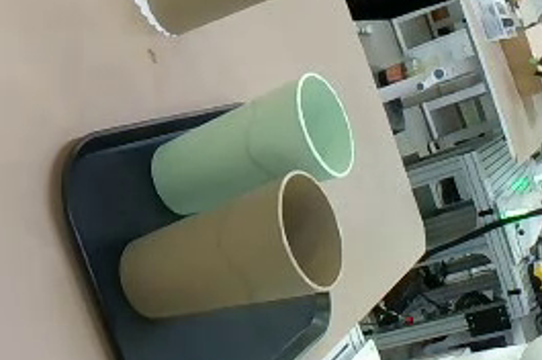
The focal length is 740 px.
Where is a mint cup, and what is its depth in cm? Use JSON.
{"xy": [295, 127], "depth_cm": 55.4}
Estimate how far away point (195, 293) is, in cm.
53.0
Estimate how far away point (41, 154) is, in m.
0.516
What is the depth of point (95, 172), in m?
0.565
